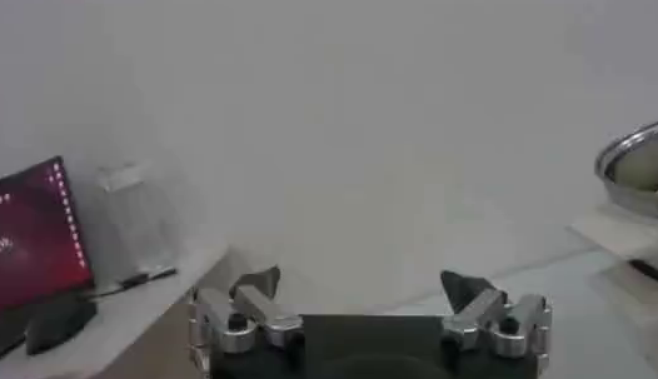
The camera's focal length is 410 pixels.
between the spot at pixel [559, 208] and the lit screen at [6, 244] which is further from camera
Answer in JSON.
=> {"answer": "lit screen at [6, 244]"}
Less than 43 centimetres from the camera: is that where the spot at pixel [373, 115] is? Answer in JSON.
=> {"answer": false}
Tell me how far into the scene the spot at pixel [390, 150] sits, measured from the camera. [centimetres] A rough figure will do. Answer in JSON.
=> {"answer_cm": 68}
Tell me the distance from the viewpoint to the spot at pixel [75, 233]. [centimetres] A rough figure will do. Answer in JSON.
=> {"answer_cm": 78}
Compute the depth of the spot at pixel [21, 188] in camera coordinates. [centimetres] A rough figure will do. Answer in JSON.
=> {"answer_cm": 80}
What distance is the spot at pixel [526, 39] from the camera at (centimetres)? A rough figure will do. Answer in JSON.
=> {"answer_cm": 60}
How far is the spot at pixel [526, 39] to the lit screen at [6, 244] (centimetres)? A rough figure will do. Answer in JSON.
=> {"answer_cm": 100}
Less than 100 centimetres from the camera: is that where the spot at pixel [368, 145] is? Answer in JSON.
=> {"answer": true}
